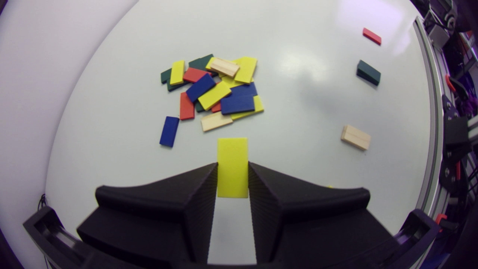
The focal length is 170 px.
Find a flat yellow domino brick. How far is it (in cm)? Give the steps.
Position in the image: (232, 152)
Opposite edges: (232, 197), (233, 137)
Size in pixels = sqrt((233 - 232)^2 + (197 - 137)^2) = 60 px
Real size: about 5.0 cm
Distance from the camera = focal length * real size / size in pixels = 170 * 5.0 / 60 = 14.2 cm
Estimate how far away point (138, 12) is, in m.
0.392
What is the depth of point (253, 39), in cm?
25.0
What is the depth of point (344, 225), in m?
0.038
